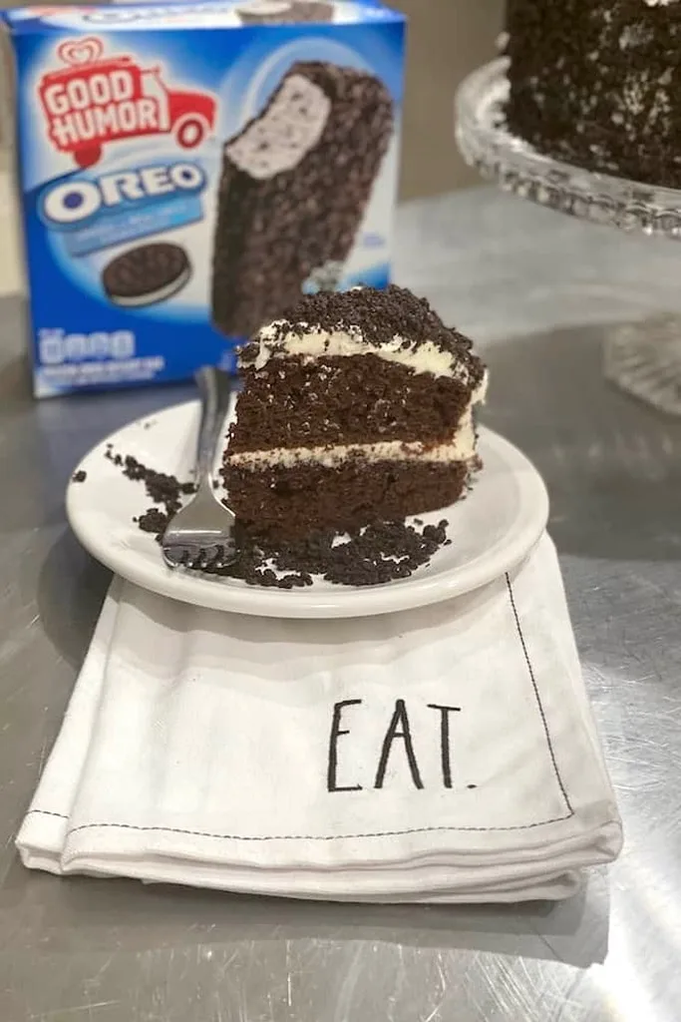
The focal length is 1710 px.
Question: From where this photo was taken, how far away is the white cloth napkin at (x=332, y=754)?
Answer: 0.534 m

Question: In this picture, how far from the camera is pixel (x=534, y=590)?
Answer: 0.610 m

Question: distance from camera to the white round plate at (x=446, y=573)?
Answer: 0.581 m

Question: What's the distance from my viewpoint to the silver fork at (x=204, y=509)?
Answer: 0.627 m

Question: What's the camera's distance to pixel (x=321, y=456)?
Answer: 0.648 m

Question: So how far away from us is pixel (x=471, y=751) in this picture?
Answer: 0.534 m

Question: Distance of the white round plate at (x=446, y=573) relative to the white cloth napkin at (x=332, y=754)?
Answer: 0.082 m

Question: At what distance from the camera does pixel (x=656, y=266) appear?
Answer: 0.936 m

